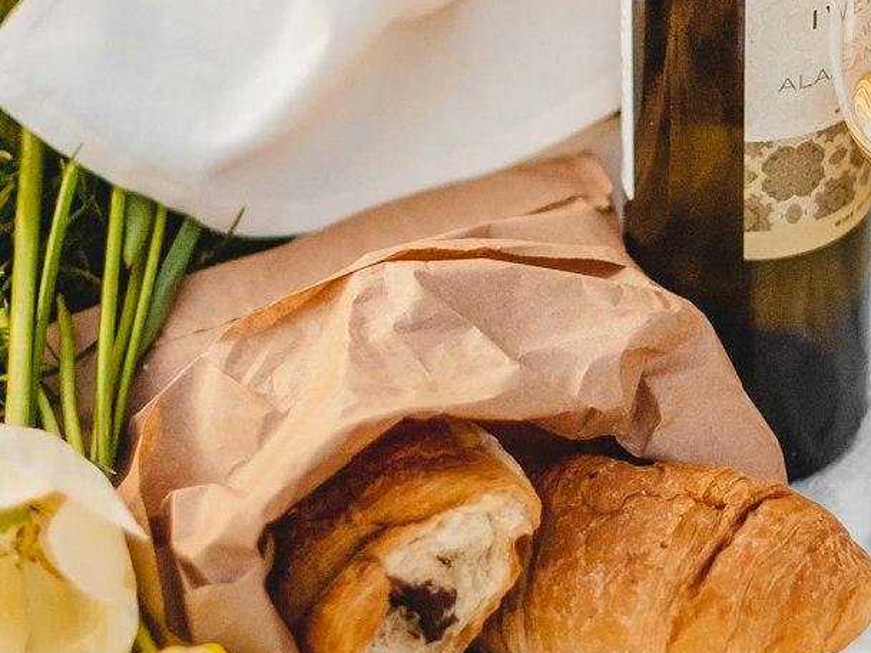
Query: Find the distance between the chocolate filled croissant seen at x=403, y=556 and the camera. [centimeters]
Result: about 92.1 cm
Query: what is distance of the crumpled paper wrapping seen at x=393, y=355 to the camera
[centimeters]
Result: about 95.5 cm
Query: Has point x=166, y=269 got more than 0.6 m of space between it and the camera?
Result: yes
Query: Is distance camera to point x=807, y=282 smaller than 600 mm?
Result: no
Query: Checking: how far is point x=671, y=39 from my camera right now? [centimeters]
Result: about 98.5 cm
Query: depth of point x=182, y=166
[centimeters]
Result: about 109.1 cm
